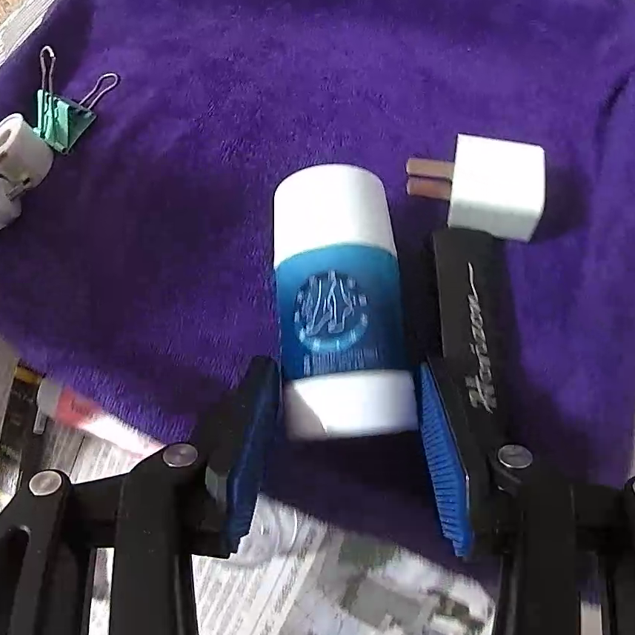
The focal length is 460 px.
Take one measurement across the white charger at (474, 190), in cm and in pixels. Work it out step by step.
Real size ~ 2.9 cm
Endpoints: (469, 228), (482, 137)
Size in the image = sqrt((482 - 469)**2 + (228 - 137)**2) = 92 px
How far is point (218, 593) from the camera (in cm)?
11.7
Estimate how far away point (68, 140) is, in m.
0.195
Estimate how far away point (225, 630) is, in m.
0.111
